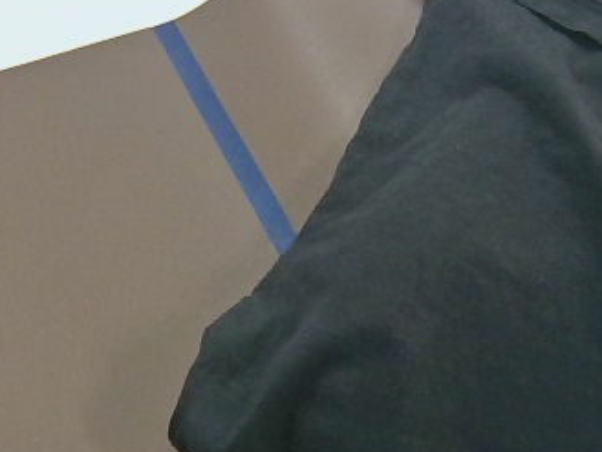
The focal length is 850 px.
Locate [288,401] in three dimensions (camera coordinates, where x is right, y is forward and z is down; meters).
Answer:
(-0.004, 0.264, 0.055)

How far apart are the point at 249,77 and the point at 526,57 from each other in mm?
118

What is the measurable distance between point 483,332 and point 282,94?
0.141 meters

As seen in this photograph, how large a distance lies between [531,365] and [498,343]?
0.014m

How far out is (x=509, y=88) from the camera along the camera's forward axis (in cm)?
35.7

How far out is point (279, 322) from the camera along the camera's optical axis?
11.21 inches

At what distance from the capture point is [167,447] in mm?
280

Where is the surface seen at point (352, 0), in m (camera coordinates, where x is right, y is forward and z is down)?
(0.024, 0.409, -0.105)

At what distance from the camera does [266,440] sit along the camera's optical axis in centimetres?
26.1

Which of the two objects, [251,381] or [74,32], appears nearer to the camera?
[251,381]

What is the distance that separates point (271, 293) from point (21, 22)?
33.4 cm

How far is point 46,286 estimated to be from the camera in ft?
1.032

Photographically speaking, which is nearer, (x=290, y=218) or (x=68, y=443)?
(x=68, y=443)

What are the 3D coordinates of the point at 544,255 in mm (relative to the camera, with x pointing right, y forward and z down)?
(91, 316, 11)

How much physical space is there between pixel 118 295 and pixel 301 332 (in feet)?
0.251

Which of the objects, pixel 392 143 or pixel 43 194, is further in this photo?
pixel 392 143

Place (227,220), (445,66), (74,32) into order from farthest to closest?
(74,32) → (445,66) → (227,220)

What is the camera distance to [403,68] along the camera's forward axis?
0.384 metres

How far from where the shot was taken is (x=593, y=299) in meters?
0.309

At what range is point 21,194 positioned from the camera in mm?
338

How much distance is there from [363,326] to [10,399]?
0.122 metres

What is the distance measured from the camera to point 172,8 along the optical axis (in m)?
0.559

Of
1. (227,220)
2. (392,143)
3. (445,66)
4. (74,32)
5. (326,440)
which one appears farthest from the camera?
(74,32)
